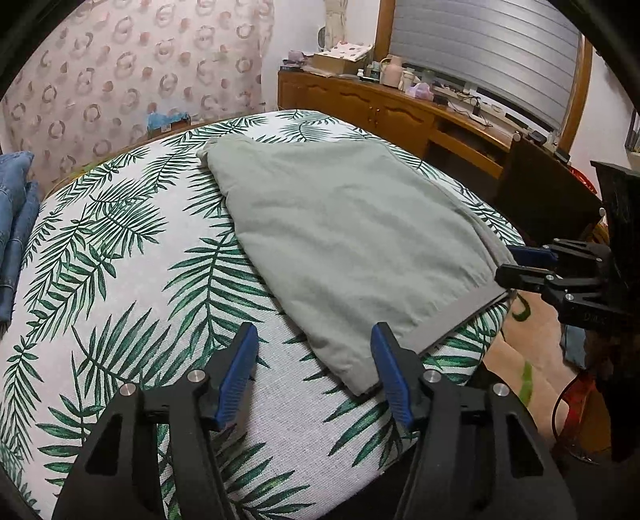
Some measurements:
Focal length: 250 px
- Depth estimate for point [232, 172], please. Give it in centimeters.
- Relative to the camera, point [232, 172] sits at a depth of 20.1 cm.
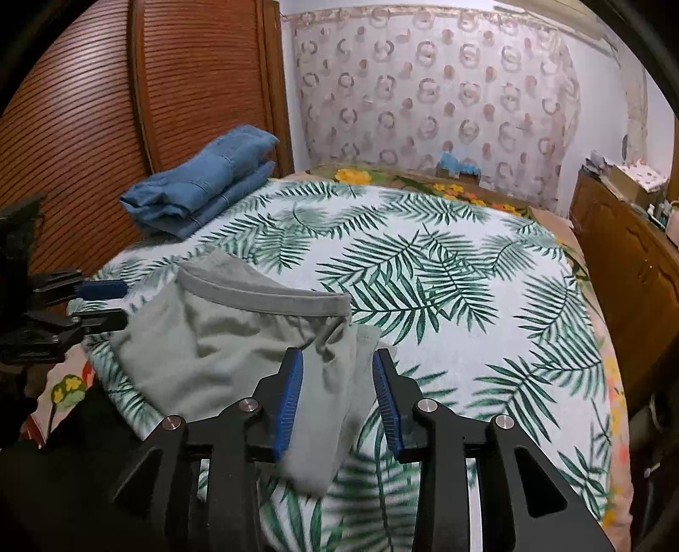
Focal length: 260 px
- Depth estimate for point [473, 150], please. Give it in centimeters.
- Relative to the camera, point [473, 150] sits at a depth of 167.6 cm.
